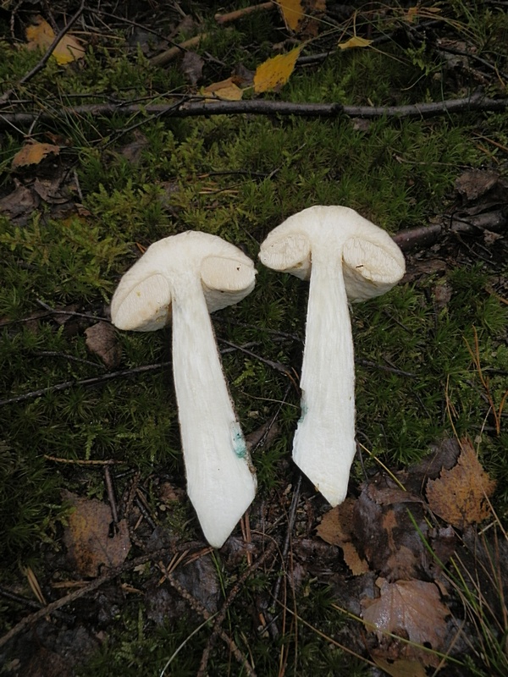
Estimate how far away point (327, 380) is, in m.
0.26
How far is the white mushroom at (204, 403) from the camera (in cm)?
27.4
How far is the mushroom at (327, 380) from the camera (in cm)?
28.4
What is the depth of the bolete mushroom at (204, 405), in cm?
27.4
